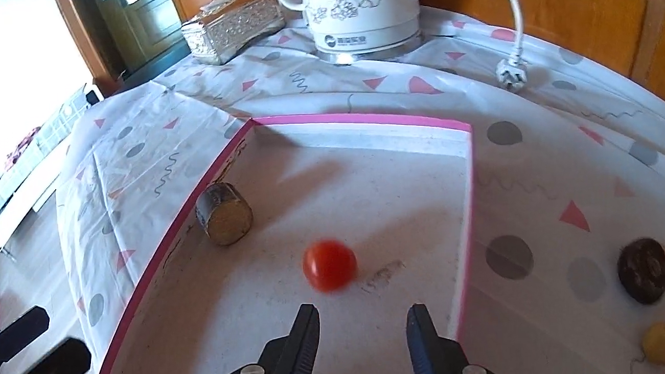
i need the depth for the tissue box at (234, 23)
Use a full sentence.
Answer: In camera coordinates, the tissue box at (234, 23) has a depth of 42.6 cm.
Quick check: width of the small red tomato at (329, 265)? Use a full sentence.
Answer: Side to side, the width of the small red tomato at (329, 265) is about 2.9 cm.
Estimate the distance between the camera and the white kettle at (359, 0). Use a full sentence.
Answer: Looking through the camera, the white kettle at (359, 0) is about 28.3 cm away.
Estimate the camera's range to the pink-rimmed tray at (464, 231). Use a full sentence.
Answer: From the lens, the pink-rimmed tray at (464, 231) is about 15.9 cm away.
How far apart, point to point, are the small red tomato at (329, 265) and the white kettle at (359, 0)? Use a full sentence.
Answer: The estimated distance from the white kettle at (359, 0) to the small red tomato at (329, 265) is 29.9 cm.
For this image, determine the depth of the small red tomato at (329, 265). Use a full sentence.
Answer: The distance from the camera to the small red tomato at (329, 265) is 15.8 cm.
